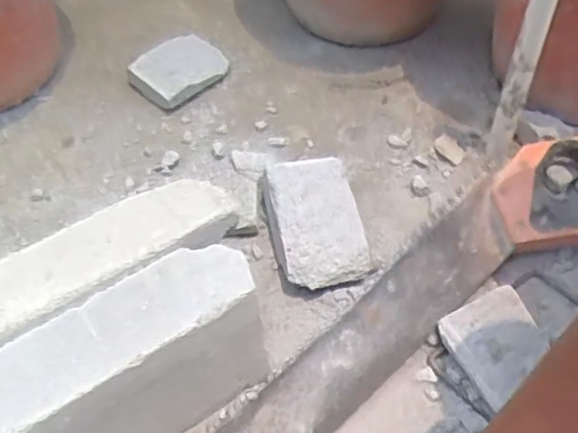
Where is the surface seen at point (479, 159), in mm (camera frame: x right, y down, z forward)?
(198, -59, 716)

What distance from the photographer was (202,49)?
2.680 ft

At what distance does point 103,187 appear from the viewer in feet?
2.308

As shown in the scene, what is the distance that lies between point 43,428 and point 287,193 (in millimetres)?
303

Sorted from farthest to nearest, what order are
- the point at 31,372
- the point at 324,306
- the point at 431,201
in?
1. the point at 431,201
2. the point at 324,306
3. the point at 31,372

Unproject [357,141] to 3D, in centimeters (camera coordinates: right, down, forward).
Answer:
(7.4, -8.1, 74.3)

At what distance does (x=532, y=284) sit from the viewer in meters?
0.641

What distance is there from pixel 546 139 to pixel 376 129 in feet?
0.573

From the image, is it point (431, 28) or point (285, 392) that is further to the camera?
point (431, 28)

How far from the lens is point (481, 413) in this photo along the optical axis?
0.546 m

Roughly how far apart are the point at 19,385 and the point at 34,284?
79 mm

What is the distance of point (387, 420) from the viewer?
21.48 inches

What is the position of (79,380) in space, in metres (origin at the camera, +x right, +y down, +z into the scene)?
(-0.139, 0.109, 0.446)

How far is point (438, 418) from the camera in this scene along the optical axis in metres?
0.547

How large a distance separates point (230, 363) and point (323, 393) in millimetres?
85

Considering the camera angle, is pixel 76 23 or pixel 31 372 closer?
pixel 31 372

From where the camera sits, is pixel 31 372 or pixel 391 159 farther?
pixel 391 159

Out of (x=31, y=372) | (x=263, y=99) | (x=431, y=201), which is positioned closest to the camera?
(x=31, y=372)

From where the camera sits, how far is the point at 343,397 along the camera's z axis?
1.810 feet

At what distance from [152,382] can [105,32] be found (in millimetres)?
529

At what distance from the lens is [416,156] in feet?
2.404

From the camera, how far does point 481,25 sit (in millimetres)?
849

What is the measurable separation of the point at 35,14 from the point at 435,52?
0.469 meters
